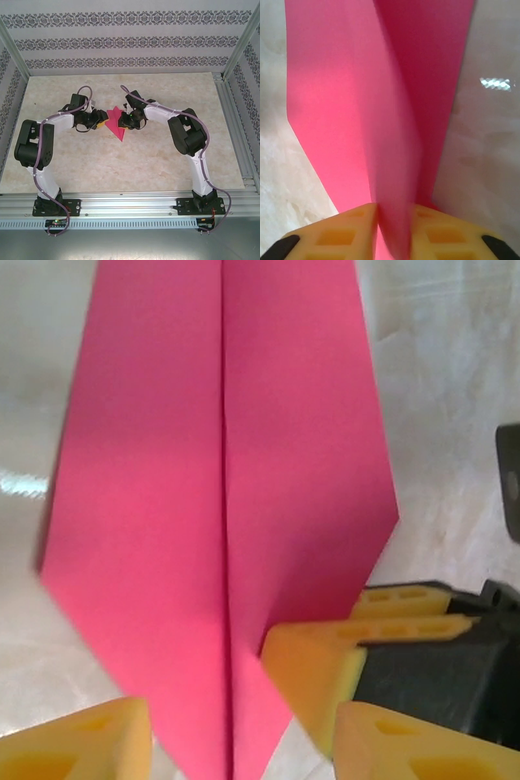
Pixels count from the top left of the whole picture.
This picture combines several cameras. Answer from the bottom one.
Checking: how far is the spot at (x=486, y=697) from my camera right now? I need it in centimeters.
12.5
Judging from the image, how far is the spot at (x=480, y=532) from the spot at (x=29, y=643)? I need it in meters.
0.323
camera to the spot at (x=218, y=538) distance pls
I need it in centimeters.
16.1
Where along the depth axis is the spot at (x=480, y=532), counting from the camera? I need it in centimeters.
36.4
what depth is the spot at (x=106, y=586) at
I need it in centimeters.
13.2
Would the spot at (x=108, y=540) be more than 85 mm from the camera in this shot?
Yes.
